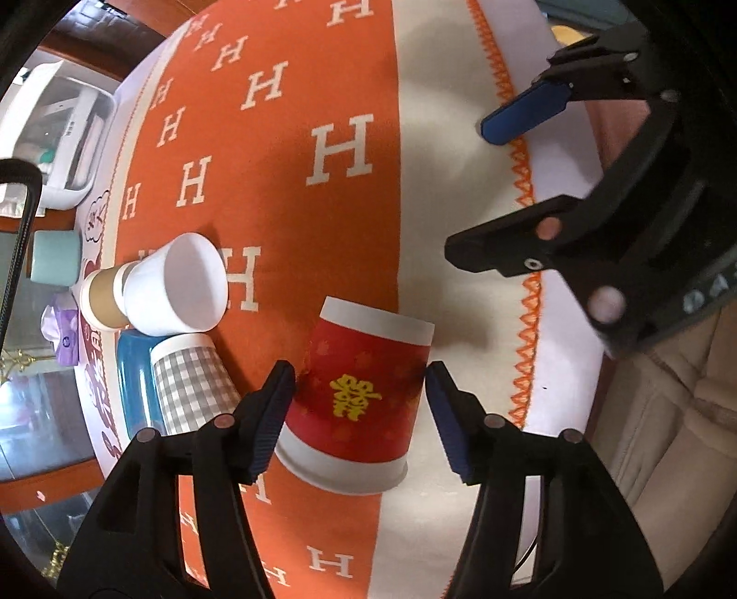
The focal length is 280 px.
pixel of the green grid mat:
Can't see any green grid mat.
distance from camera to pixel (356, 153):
16.6 centimeters.
